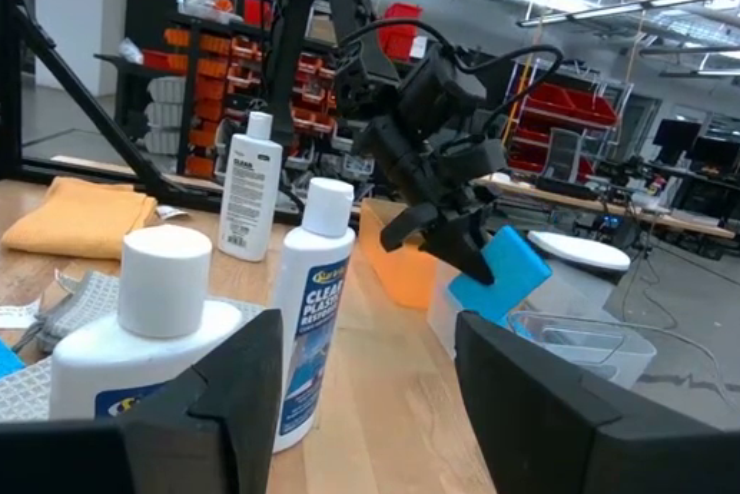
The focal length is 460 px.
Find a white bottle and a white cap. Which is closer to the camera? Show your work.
White bottle: at (129, 352), depth ≈ 13.6 cm
White cap: at (329, 199), depth ≈ 25.6 cm
Compare the depths: 13.6 < 25.6
Closer: white bottle
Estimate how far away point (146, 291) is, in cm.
13.8
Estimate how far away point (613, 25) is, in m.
4.51
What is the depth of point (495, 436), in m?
0.08
